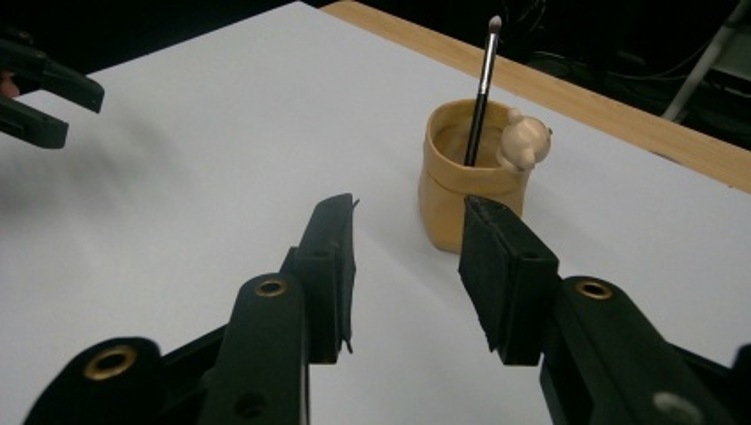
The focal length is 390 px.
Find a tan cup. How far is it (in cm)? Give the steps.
Location: (452, 181)
Edges: (422, 171), (524, 183)
Apparent size = √((524 − 422)² + (183 − 171)²) = 103 px
True size ≈ 6.3 cm
Distance = focal length × true size ÷ apparent size = 390 × 6.3 ÷ 103 = 23.9 cm
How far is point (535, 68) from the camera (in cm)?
173.3
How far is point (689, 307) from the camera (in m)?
0.24
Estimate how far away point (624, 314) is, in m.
0.06
